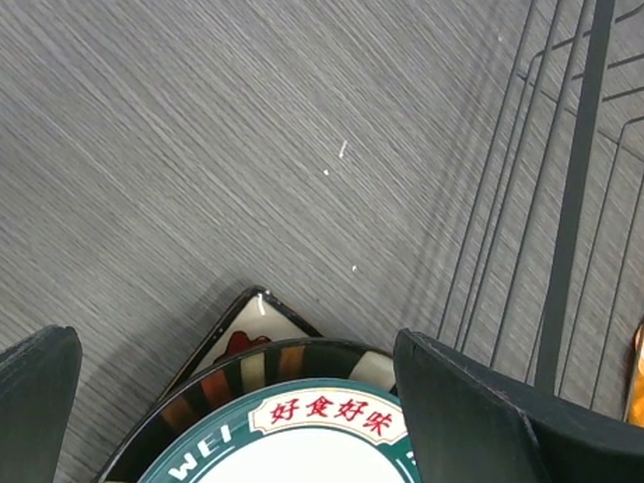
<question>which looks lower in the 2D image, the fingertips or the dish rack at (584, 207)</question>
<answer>the fingertips</answer>
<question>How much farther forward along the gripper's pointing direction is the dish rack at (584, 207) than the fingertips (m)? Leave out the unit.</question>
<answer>0.191</answer>
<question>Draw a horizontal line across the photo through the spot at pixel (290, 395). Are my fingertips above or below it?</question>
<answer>above</answer>
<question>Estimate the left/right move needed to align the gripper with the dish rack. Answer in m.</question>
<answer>0.237 right</answer>
